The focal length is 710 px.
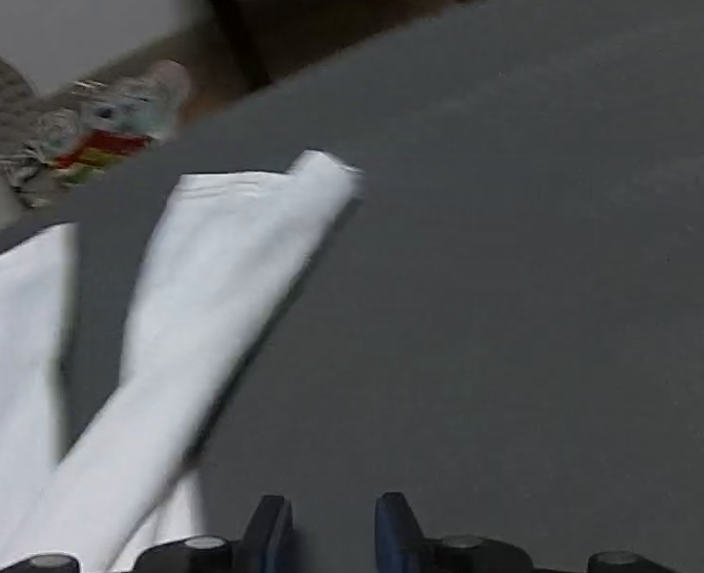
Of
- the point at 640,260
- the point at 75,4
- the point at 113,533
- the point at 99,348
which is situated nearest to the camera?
the point at 113,533

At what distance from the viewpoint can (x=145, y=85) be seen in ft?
3.97

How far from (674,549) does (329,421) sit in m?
0.09

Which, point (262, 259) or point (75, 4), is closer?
point (262, 259)

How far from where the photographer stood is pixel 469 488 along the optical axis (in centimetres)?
15.2

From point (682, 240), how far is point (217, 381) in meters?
0.13

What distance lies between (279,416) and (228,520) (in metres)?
0.03

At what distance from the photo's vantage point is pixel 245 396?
18.4cm

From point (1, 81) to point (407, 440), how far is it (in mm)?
1397

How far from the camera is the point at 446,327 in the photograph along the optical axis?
181mm

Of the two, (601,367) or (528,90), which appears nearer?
(601,367)

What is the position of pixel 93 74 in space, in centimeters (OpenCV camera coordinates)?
(-52.3, -44.3, 136.0)

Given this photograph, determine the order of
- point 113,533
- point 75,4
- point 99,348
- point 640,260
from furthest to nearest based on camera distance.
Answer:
1. point 75,4
2. point 99,348
3. point 640,260
4. point 113,533

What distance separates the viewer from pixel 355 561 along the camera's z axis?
147mm

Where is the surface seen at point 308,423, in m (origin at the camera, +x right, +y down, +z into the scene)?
(-0.011, 0.033, 0.174)

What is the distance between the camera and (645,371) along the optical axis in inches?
6.20

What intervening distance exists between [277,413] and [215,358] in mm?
21

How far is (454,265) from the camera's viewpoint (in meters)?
0.19

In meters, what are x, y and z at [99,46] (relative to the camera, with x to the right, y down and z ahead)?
(-0.501, -0.491, 1.325)

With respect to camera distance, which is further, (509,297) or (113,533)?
(509,297)

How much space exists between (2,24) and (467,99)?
130.3 cm

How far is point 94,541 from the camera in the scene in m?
0.14

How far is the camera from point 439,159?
0.22 metres
